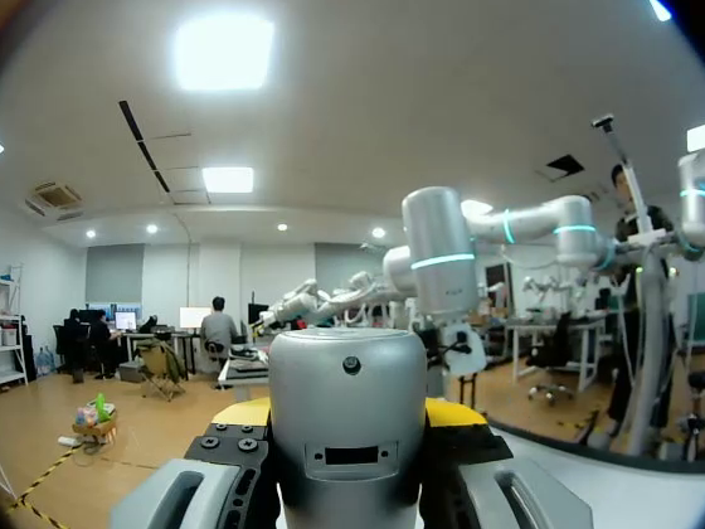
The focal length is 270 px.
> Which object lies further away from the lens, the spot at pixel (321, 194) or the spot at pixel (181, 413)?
The spot at pixel (321, 194).
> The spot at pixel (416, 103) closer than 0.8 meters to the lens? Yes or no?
No.
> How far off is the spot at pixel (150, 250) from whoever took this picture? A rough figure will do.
4.1 meters.
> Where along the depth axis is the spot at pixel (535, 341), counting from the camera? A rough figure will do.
3.0 meters.
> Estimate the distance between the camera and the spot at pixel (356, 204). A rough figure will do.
4.0 meters.
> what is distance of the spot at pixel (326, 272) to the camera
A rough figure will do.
5.1 meters.
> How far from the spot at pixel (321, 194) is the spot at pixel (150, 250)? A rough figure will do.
3.6 meters.
